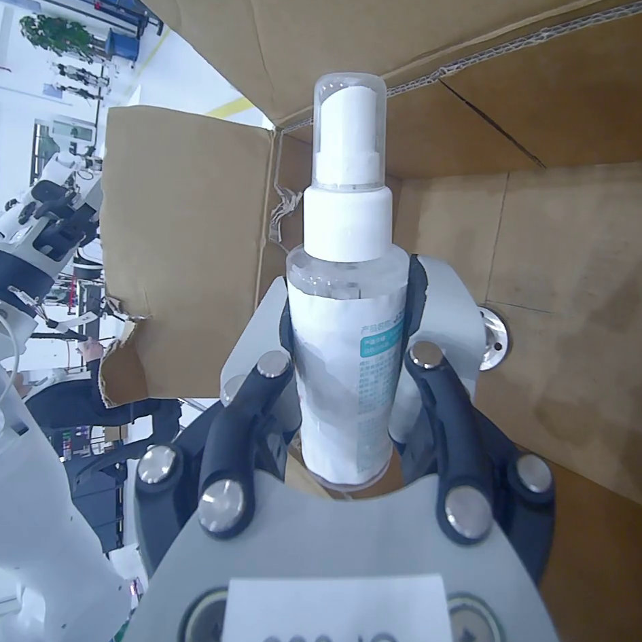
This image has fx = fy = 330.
**If the round metal flange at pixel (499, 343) were packed so it is in the same image column as the spray bottle at pixel (348, 274), would that mean pushing it left?
1: no
2: yes**
2

**Suppose the round metal flange was accidentally set down in the spray bottle at pixel (348, 274)'s spot. To return it, should it go left or right in this view?
1: left
2: right**
2

**Is it false that the box at pixel (593, 114) sits left of the photo's centre?
1: yes
2: no**
1

